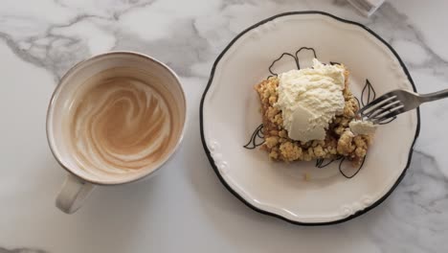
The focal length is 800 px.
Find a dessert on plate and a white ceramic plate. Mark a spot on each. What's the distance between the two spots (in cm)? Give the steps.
Dessert on plate: pixel (313, 116), depth ≈ 72.5 cm
White ceramic plate: pixel (303, 176), depth ≈ 73.8 cm
Difference in the image plane ≈ 5.6 cm
Depth difference = 73.8 - 72.5 = 1.3 cm
Distance = sqrt(difference in the image plane^2 + depth difference^2) = sqrt(5.6^2 + 1.3^2) = 5.7 cm
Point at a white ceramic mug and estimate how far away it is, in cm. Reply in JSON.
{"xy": [62, 103], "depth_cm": 70.9}
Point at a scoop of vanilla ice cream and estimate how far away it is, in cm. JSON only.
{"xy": [310, 100], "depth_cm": 72.7}
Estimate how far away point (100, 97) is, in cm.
73.4
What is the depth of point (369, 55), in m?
0.760
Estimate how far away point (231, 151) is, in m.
0.740
